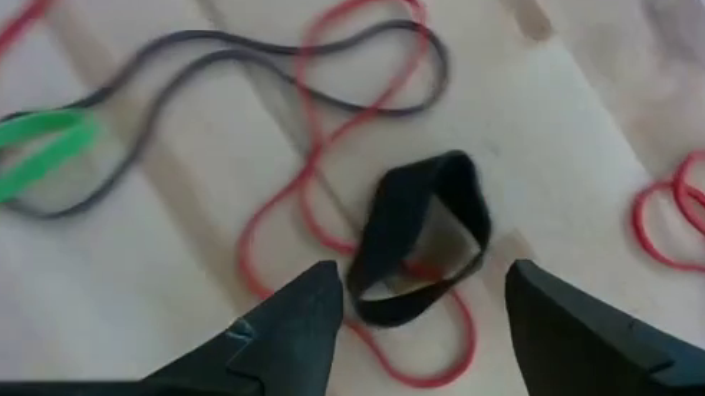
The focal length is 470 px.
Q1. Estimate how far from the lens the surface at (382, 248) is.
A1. 13.6 centimetres.

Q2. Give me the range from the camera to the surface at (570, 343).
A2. 7.4 centimetres.

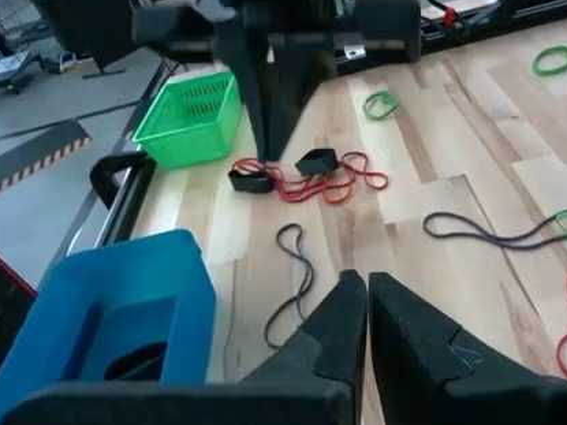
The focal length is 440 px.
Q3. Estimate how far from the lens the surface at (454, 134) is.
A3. 46.4 centimetres.

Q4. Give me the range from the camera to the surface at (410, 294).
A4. 8.8 centimetres.

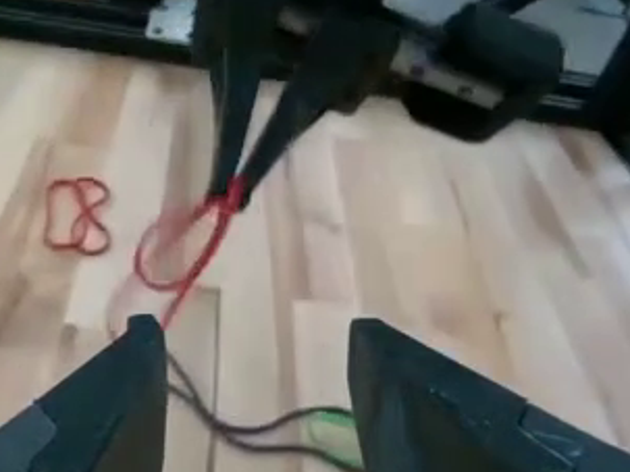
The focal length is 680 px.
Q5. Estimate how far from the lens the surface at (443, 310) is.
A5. 44.5 centimetres.

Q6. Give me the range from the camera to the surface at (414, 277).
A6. 46.1 centimetres.

